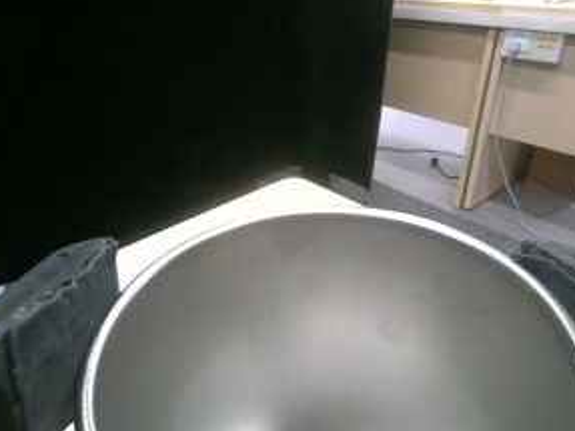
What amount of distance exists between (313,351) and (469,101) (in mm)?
1749

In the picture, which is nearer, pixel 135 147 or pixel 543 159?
pixel 135 147

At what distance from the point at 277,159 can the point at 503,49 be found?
83.1 cm

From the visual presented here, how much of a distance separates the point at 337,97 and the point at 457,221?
27.57 inches

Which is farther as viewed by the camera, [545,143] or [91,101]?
[545,143]

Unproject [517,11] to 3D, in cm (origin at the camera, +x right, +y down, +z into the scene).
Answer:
(72.8, -64.7, 141.0)

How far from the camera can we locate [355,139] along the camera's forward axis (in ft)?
5.081

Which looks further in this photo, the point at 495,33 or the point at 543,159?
the point at 543,159

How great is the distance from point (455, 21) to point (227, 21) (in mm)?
846

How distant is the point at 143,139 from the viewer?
1.140m

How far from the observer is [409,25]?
1718mm

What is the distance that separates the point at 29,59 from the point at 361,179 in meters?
1.105

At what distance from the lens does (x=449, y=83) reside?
5.532ft

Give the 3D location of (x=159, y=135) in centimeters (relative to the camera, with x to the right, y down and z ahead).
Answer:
(-34.8, -21.7, 117.1)

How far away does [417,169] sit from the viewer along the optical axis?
2126mm

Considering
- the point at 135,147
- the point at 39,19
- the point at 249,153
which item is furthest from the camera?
the point at 249,153

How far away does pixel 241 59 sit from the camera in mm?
1276

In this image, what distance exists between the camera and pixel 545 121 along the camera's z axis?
1.480 m

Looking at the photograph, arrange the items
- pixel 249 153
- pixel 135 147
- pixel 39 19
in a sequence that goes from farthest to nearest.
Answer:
pixel 249 153 → pixel 135 147 → pixel 39 19

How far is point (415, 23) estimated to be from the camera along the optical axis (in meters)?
1.697

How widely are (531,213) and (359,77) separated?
0.947m

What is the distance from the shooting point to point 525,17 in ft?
4.551

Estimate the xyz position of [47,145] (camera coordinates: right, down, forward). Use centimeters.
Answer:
(-54.8, -16.0, 97.1)
